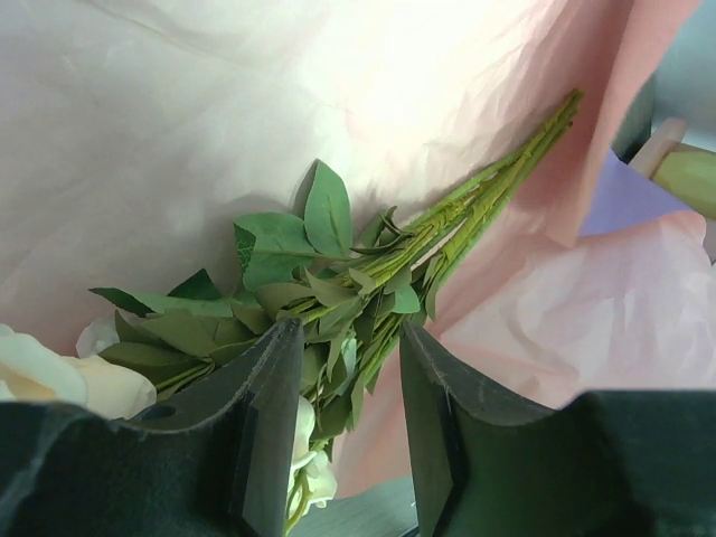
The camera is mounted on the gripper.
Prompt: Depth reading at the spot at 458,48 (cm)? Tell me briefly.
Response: Approximately 21.4 cm.

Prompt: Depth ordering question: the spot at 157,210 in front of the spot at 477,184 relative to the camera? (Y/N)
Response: Y

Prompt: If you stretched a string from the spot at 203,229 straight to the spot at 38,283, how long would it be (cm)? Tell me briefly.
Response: About 5.3 cm apart.

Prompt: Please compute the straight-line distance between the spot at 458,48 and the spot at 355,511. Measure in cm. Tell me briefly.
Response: Just about 45.3 cm.

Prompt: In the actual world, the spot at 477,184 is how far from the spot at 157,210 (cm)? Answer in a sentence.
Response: That's roughly 20.4 cm.

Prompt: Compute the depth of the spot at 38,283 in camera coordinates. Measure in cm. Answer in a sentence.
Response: I'd say 12.8 cm.

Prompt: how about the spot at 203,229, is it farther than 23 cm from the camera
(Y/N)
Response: N

